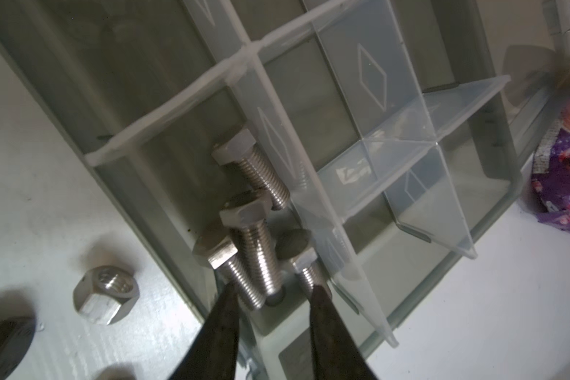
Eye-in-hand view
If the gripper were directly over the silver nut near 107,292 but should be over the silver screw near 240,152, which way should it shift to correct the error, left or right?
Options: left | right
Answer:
right
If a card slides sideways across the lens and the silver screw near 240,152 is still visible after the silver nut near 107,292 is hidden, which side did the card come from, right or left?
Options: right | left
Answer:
left
